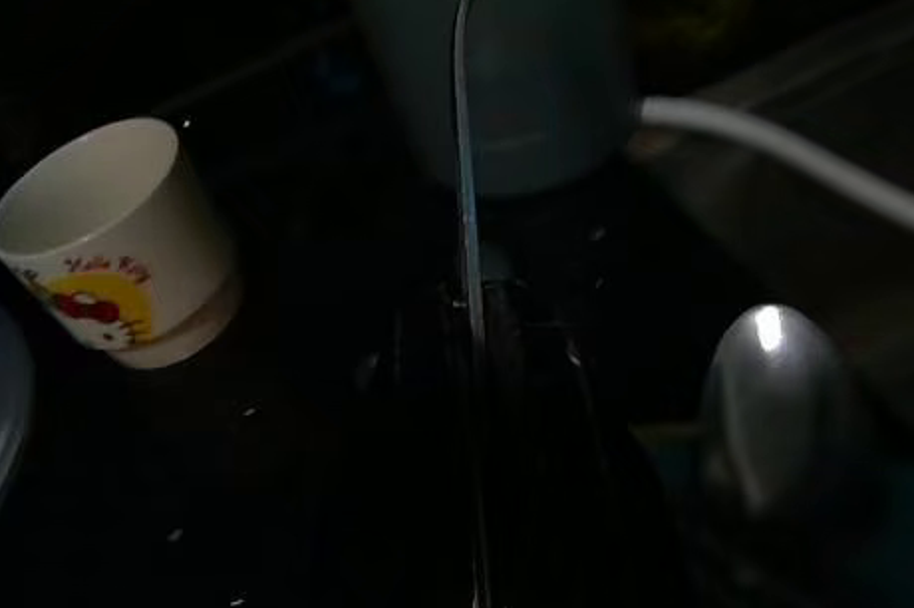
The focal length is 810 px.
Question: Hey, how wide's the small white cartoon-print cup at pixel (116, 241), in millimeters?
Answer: 75 mm.

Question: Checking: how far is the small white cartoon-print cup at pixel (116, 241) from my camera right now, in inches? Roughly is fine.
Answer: 12 in.

